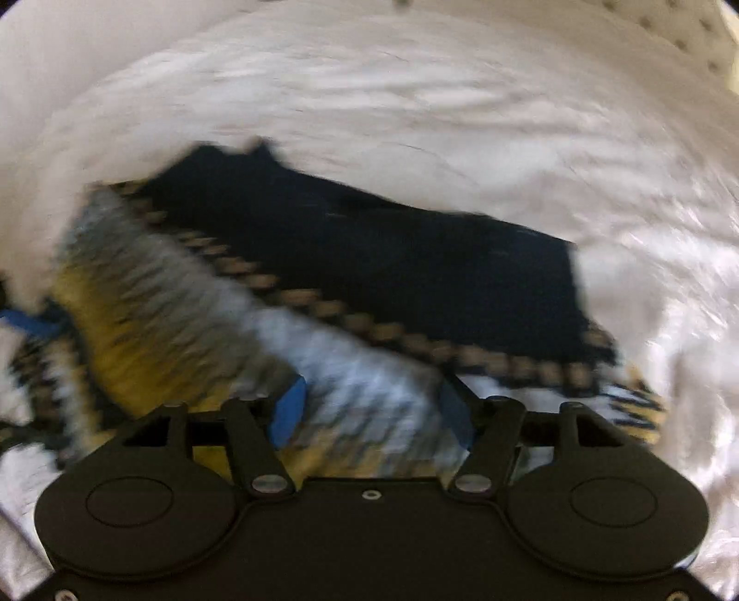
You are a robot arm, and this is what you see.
the point at column 527, row 131 depth (from camera)	27 cm.
depth reading for the point at column 229, row 301	17 cm.
nearer item, the point at column 385, row 361 vs the point at column 641, row 124	The point at column 385, row 361.
camera-to-point at column 125, row 155 distance	27 cm.
the point at column 480, row 109 camera distance	29 cm.
